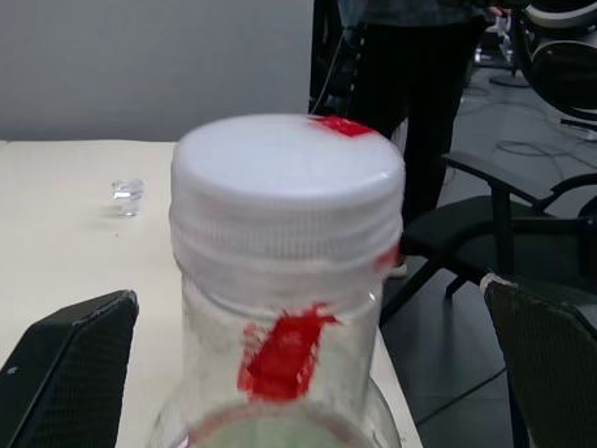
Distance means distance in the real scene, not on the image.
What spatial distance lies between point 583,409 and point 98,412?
0.070 m

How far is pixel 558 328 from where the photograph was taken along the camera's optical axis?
3.09 inches

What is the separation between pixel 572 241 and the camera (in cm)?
104.0

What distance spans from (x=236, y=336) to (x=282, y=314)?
0.43 inches

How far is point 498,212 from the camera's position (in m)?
0.977

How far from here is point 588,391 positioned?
72mm

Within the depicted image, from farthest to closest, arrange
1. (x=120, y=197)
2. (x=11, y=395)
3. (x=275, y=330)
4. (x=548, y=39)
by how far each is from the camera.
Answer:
(x=120, y=197) > (x=548, y=39) > (x=275, y=330) > (x=11, y=395)

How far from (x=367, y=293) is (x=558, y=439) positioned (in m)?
0.036

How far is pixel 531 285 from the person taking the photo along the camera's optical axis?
91mm

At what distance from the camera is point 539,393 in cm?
8.4

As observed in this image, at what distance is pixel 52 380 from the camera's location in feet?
0.205

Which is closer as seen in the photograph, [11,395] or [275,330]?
[11,395]

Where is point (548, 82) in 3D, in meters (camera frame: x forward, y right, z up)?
(0.358, 0.166, 0.094)

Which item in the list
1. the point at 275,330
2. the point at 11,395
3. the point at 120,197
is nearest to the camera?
the point at 11,395

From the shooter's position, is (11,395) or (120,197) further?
(120,197)

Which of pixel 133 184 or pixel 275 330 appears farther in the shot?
pixel 133 184

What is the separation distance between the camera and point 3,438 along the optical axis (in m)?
0.055

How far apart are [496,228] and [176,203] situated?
3.281 feet

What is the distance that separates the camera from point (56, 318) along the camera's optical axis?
76 millimetres

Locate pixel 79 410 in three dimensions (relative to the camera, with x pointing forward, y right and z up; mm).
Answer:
(68, -31, -26)

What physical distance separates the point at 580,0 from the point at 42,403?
0.349 meters

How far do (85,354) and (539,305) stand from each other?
71mm

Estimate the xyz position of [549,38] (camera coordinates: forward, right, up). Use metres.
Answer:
(0.338, 0.157, 0.116)
